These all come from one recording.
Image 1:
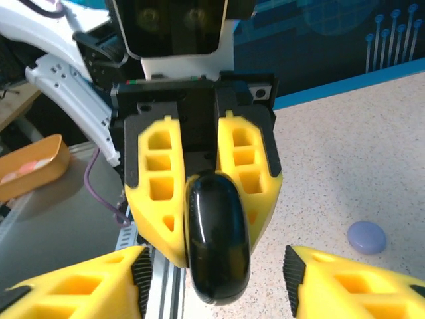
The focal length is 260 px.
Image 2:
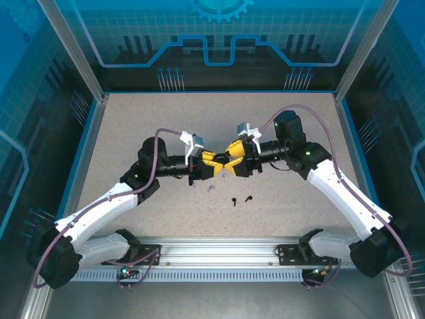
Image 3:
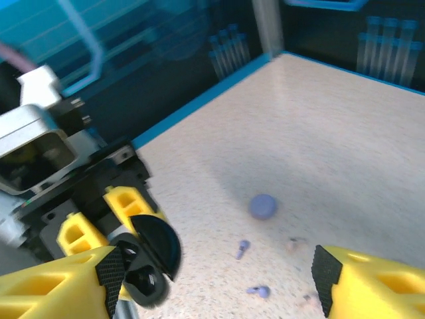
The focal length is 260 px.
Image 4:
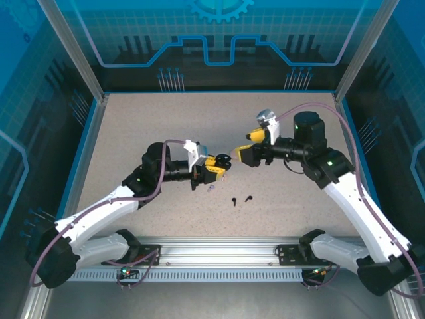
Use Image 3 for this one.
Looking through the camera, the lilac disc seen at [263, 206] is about 0.47 metres away.
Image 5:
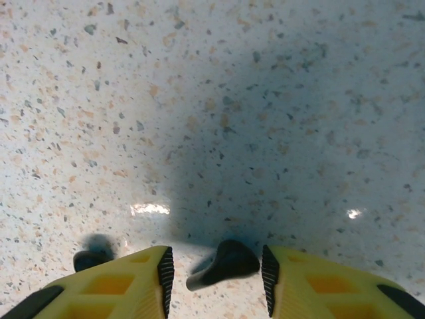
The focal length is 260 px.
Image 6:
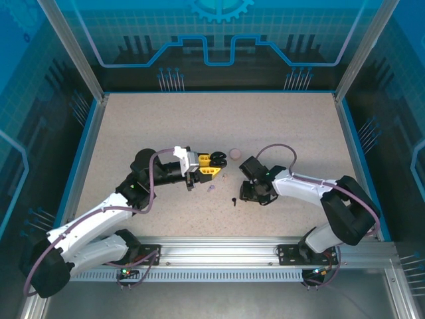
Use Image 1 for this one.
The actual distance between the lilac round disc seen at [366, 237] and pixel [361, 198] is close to 0.09 metres.
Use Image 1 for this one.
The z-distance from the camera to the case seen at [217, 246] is 0.08 metres.
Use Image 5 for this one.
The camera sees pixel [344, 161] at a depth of 0.08 metres.
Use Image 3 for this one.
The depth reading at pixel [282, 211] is 0.47 metres.
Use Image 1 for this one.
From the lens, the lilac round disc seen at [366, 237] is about 0.37 metres away.
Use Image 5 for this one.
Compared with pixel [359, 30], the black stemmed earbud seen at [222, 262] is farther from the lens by 0.02 metres.
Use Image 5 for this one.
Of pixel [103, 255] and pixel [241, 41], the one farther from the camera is pixel [103, 255].
